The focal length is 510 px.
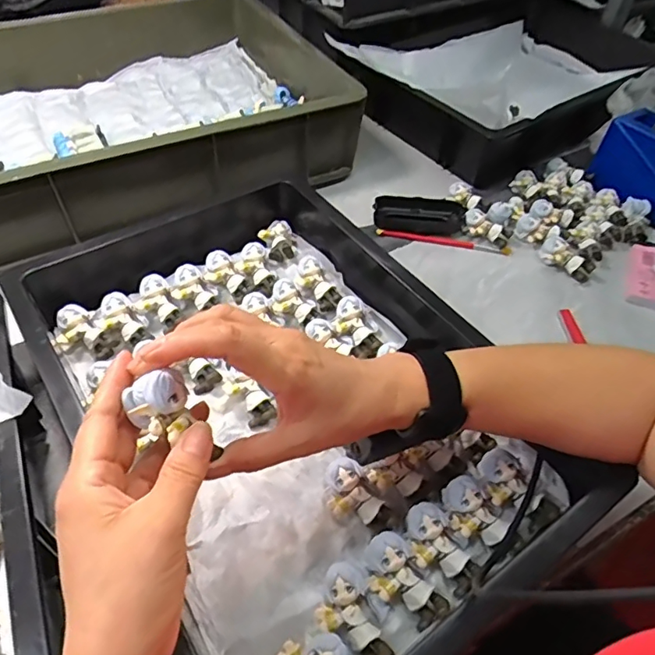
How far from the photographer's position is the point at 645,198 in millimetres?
578

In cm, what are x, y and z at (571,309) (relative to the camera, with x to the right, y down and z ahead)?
(26.6, -2.0, 55.9)

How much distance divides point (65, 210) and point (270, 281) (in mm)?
241

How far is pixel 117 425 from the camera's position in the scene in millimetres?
258

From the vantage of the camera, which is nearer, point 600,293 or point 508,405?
point 508,405

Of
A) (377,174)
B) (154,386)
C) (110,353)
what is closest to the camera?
(154,386)

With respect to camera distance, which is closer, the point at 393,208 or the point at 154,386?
the point at 154,386

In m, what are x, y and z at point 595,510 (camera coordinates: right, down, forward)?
(0.176, 0.120, 0.337)

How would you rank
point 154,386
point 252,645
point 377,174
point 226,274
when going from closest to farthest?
point 154,386 < point 252,645 < point 226,274 < point 377,174

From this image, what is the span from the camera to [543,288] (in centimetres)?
56.9

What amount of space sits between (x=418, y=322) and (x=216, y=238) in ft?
0.827

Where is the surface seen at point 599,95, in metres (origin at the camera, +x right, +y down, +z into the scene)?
(0.330, -0.282, 0.623)

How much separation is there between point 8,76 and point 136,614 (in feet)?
2.670

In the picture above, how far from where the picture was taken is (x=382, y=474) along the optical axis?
0.390m

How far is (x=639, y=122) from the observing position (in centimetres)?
55.4

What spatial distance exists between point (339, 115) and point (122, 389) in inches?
19.74

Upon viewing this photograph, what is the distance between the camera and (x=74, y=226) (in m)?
0.575

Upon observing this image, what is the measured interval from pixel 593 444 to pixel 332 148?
0.497 metres

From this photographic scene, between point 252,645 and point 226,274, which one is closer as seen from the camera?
point 252,645

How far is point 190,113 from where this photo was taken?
0.738m

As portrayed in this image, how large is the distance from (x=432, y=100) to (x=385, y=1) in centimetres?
20.1

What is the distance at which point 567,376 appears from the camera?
1.039ft

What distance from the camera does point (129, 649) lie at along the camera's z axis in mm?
196
